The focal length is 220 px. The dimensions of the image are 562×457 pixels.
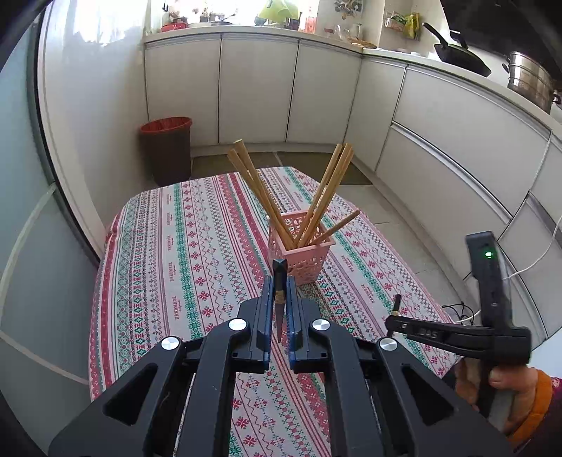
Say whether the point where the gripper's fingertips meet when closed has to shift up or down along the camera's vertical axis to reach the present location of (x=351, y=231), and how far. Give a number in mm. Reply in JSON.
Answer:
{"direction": "up", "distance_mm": 31}

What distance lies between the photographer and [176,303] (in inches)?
11.77

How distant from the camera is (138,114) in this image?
0.76 m

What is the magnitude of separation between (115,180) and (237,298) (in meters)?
0.66

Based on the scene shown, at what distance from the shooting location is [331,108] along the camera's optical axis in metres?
1.15

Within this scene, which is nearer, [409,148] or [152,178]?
[409,148]

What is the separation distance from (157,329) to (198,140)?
1.11 meters

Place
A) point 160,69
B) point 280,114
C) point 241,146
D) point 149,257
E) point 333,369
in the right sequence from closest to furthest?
point 333,369 → point 241,146 → point 149,257 → point 160,69 → point 280,114

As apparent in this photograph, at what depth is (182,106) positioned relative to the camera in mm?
930

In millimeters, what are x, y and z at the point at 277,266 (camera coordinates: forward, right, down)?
(118, -2, 20)

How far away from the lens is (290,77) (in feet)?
3.18

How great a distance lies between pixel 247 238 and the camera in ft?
1.38

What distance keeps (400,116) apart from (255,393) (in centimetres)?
113.3

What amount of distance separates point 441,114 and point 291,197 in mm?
723

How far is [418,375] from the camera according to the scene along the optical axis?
0.154 feet

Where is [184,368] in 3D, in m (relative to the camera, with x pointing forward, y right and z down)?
(0.062, -0.036, 0.051)

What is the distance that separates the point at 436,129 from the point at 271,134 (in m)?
0.91

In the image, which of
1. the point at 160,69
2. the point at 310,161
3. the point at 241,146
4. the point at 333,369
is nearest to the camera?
the point at 333,369

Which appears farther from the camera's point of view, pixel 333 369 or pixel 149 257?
pixel 149 257

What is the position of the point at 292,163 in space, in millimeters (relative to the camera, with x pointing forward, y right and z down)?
(1239, 66, -390)

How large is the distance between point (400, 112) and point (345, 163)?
83.9 centimetres

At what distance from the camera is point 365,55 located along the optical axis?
0.88 metres

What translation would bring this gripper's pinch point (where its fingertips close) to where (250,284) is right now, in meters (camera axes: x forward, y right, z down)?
(0.216, -0.049, 0.054)

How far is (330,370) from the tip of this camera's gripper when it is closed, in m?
0.07

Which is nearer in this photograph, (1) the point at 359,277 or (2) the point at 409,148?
(1) the point at 359,277

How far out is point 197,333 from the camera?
0.27 m

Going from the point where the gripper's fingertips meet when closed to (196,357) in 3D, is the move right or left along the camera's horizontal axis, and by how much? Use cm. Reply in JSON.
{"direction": "left", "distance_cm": 3.2}
